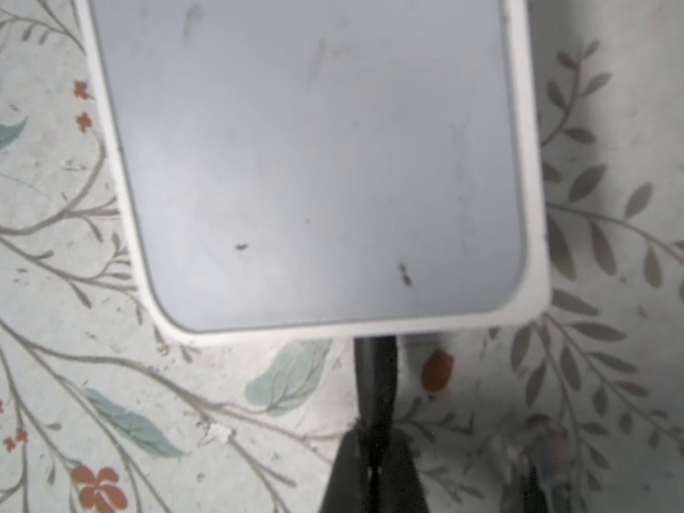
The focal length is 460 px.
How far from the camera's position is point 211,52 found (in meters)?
0.072

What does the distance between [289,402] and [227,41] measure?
75mm

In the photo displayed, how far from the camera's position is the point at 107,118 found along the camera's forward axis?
79 millimetres

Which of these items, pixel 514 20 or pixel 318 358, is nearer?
pixel 514 20

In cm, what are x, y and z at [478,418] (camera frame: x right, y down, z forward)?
(3.0, 3.2, 10.1)

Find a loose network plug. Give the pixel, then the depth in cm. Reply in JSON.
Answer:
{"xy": [546, 475], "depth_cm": 8.9}

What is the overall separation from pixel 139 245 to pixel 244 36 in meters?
0.038

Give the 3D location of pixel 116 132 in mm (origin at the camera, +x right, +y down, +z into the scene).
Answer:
(-38, -20, 80)

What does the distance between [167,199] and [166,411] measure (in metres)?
0.061

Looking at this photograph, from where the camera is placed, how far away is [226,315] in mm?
82

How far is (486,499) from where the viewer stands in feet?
0.347

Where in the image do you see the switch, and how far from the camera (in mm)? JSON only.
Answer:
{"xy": [311, 79], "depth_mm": 69}

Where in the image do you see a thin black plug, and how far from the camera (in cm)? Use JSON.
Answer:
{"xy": [376, 371], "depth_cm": 8.8}

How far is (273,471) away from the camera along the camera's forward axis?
0.385 ft

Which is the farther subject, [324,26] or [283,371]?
[283,371]

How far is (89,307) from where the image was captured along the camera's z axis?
0.117 meters

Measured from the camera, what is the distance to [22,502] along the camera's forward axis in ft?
0.458

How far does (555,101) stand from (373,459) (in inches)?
2.75

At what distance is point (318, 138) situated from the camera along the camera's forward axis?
0.071 m
